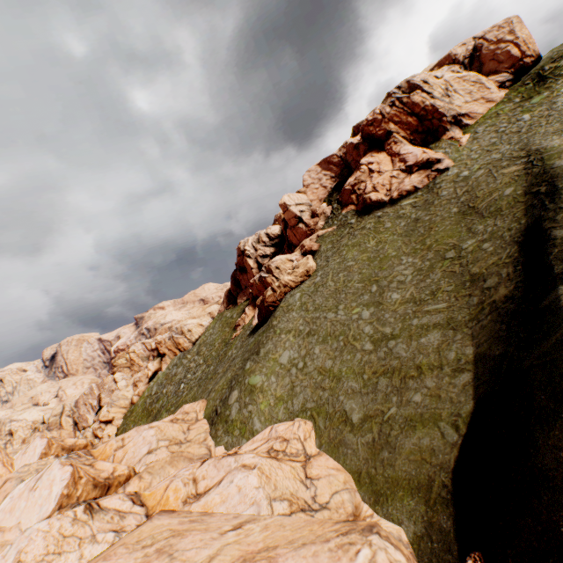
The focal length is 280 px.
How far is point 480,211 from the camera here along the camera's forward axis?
2444 centimetres

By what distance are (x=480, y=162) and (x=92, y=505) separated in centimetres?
4312

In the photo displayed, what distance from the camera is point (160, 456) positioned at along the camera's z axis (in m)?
23.6

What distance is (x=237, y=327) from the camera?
50406mm

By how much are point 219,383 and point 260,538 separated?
80.3 ft

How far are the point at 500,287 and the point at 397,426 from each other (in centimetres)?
1013

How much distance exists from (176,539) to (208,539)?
52.6 inches

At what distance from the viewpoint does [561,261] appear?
509 inches

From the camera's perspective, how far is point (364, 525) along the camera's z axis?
31.6 ft

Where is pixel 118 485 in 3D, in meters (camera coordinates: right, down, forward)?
(-10.31, 12.86, 17.78)

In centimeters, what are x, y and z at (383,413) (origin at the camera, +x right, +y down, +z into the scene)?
(623, 812, 1727)

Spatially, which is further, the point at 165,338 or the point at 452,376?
the point at 165,338

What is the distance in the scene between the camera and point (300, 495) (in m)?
14.5

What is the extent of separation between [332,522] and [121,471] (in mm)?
15375

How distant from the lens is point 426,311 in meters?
20.9

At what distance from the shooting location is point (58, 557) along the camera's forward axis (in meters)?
11.9

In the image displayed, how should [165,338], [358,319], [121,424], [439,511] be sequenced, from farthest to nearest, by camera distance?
[165,338] > [121,424] > [358,319] > [439,511]

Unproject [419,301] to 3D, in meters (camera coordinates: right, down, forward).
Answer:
(10.94, 1.57, 22.36)

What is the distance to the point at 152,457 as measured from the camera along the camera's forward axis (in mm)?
23609

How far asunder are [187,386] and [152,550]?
39.0 meters

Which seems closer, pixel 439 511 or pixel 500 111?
pixel 439 511

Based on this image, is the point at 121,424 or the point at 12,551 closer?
the point at 12,551

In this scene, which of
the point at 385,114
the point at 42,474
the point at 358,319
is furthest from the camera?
the point at 385,114
